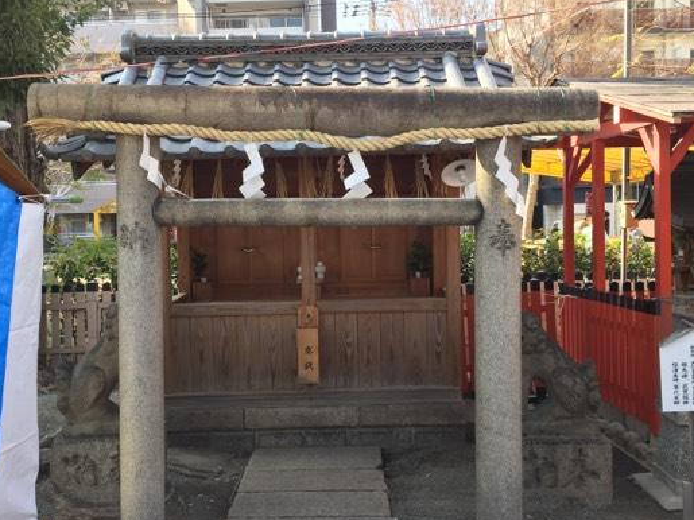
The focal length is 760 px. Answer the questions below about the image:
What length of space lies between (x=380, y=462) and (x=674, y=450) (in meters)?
2.40

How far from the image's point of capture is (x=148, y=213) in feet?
16.0

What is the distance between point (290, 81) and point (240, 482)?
340cm

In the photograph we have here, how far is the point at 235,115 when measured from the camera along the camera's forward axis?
187 inches

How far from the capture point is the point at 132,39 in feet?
23.7

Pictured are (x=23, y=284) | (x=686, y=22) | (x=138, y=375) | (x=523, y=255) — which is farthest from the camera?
(x=686, y=22)

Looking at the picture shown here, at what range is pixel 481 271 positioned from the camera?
16.6ft

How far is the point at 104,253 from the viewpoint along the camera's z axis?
14361 mm

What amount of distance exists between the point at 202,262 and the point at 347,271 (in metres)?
1.62

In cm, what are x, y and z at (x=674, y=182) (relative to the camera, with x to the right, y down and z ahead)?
(412, -98, 957)

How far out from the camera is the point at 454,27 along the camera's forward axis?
7634 millimetres

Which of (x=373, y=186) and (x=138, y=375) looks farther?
(x=373, y=186)

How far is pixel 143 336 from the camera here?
4.89 metres

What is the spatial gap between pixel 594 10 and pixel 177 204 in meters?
22.6

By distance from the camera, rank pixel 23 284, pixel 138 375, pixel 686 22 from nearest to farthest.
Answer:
pixel 23 284
pixel 138 375
pixel 686 22

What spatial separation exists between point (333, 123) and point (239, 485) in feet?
10.1

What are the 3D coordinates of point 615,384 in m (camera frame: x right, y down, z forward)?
(2.72, 1.26, 7.71)

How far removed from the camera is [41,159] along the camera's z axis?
1125cm

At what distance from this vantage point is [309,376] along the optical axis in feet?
25.5

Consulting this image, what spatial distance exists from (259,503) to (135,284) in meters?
2.00

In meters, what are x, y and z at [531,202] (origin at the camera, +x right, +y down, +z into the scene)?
(5.53, -1.72, 22.76)

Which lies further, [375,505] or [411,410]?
[411,410]
